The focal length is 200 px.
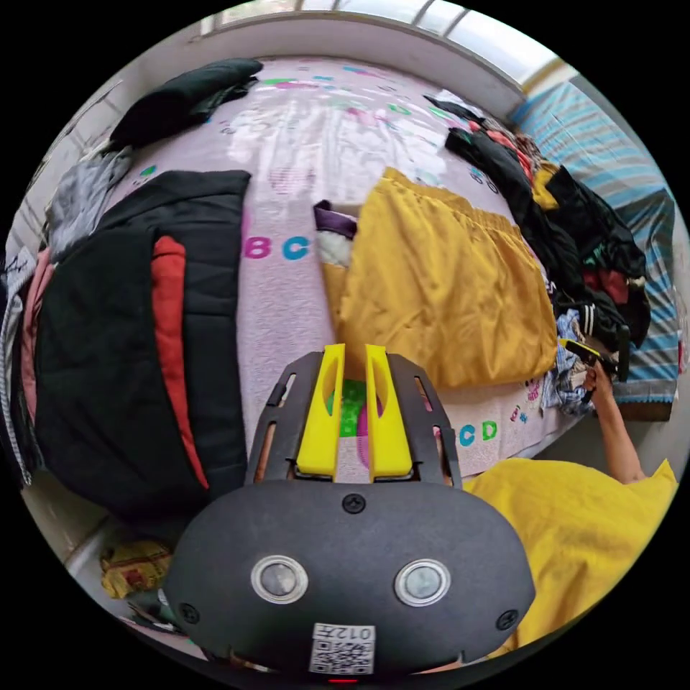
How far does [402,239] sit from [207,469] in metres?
0.598

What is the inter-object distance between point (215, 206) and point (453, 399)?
0.723 metres

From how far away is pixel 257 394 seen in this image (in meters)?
0.371

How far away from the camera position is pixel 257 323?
0.380 m

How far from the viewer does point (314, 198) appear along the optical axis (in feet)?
1.354

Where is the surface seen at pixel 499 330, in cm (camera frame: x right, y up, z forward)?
(40.4, 5.6, 44.8)

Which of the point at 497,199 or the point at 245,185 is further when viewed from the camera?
the point at 497,199

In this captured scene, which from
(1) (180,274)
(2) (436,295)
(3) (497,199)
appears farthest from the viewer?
(3) (497,199)

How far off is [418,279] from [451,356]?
0.173 m

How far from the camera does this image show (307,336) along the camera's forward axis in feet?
1.257

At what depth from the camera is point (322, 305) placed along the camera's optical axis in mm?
391

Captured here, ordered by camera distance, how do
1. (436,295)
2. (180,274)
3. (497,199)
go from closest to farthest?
(180,274)
(436,295)
(497,199)

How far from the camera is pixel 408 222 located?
384 mm

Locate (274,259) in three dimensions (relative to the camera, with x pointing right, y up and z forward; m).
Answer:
(-0.158, 0.198, 0.392)

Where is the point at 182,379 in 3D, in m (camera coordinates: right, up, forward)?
(-0.282, -0.046, 0.276)

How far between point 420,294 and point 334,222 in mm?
232

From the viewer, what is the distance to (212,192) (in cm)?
31.5

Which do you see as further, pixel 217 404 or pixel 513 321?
pixel 513 321

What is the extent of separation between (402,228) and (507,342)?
0.411 meters

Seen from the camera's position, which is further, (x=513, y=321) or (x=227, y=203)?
(x=513, y=321)

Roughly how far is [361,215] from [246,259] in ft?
0.869

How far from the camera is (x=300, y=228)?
1.313 feet

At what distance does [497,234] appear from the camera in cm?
48.7
